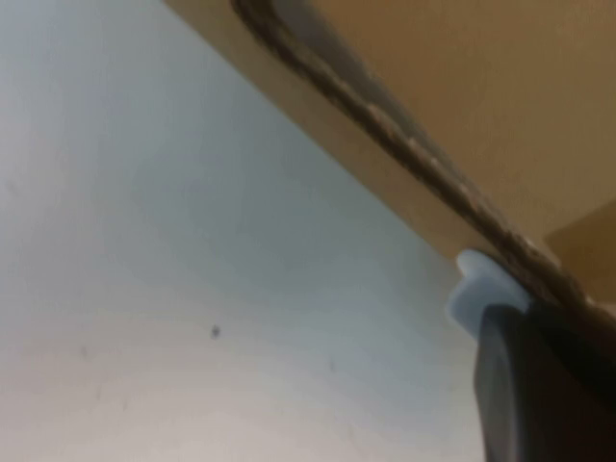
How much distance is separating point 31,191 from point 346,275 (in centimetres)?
14.3

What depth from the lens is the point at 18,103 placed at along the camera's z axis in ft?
0.877

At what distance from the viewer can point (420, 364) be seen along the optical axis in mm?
259

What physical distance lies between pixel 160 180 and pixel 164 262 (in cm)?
3.9

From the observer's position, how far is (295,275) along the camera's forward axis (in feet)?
0.859

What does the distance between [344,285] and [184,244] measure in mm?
74

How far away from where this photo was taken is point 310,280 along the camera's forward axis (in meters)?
0.262

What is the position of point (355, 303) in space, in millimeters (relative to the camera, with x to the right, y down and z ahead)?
(25, 30, 262)

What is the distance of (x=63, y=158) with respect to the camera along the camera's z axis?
0.264m

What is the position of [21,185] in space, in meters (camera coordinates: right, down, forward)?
(-0.121, -0.023, 0.254)

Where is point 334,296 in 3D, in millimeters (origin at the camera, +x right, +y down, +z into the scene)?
(15, 27, 261)

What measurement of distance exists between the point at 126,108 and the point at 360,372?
160mm

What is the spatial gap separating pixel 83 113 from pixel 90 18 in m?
0.045

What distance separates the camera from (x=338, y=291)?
0.262 meters

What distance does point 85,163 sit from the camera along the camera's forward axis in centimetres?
26.5

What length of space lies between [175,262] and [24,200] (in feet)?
0.225

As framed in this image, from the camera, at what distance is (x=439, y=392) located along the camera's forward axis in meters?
0.255

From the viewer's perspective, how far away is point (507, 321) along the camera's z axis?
100 millimetres
